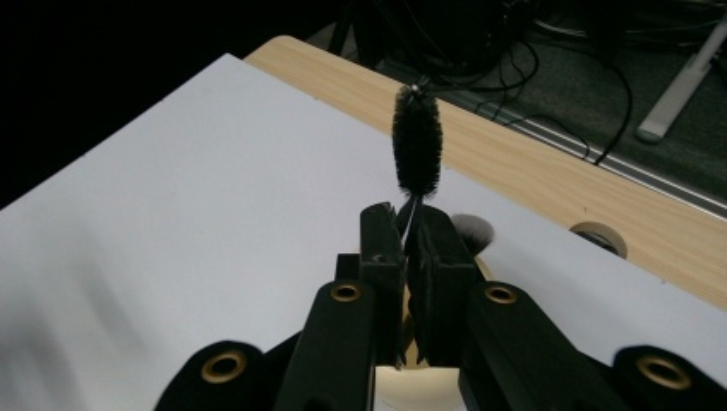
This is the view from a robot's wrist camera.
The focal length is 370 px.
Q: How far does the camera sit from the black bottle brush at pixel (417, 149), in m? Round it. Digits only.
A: 0.09
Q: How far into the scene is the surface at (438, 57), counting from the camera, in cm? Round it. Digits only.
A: 139
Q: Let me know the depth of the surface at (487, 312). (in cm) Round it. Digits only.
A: 7
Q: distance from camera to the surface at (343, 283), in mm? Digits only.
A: 76
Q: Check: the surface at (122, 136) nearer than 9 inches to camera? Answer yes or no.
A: no
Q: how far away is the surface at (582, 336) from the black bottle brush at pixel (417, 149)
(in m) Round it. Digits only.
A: 0.26
